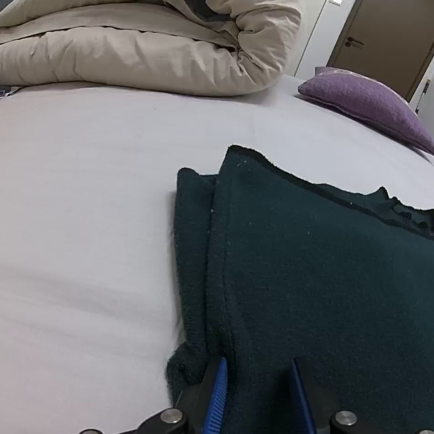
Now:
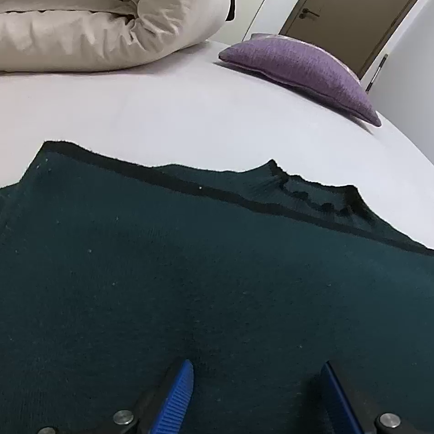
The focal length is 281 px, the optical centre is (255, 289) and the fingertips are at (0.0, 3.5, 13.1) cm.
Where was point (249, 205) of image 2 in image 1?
[381, 219]
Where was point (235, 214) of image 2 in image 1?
[377, 224]
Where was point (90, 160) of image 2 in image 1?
[273, 170]
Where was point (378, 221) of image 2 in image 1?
out of view
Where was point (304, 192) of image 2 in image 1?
[408, 213]
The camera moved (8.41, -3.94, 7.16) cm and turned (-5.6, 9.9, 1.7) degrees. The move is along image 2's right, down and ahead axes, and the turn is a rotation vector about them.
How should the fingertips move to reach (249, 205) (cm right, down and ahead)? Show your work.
In image 1: (381, 219)
Lens distortion: too large to triangulate
Depth by eye ≈ 19.8 cm
Right of the camera ≈ -0.5 cm
Down from the camera ≈ -6.1 cm
From the fingertips = (right, down, depth) - fingertips = (-0.5, -6.1, 19.8) - (0.0, 3.5, 13.1) = (-0.5, -9.6, 6.7) cm
Between the fingers? no
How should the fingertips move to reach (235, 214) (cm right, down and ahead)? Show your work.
In image 1: (377, 224)
Lens distortion: too large to triangulate
Depth by eye ≈ 18.5 cm
Right of the camera ≈ -1.3 cm
Down from the camera ≈ -5.1 cm
From the fingertips = (right, down, depth) - fingertips = (-1.3, -5.1, 18.5) - (0.0, 3.5, 13.1) = (-1.3, -8.6, 5.4) cm
Between the fingers? no
